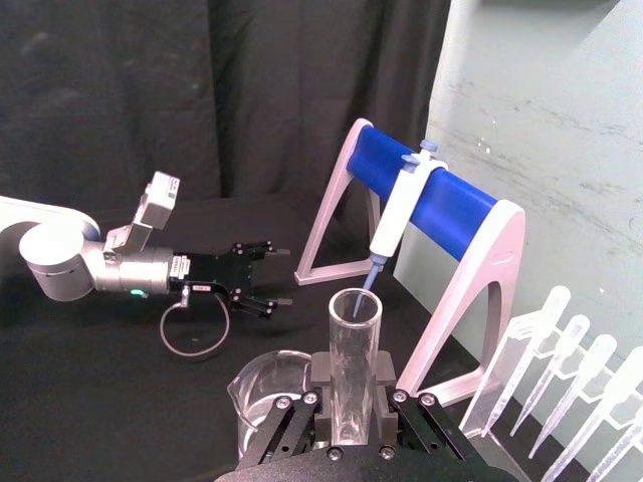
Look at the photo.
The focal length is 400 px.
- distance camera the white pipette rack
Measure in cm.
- about 29.3 cm
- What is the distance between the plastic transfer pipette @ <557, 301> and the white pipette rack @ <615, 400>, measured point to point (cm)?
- about 8.0 cm
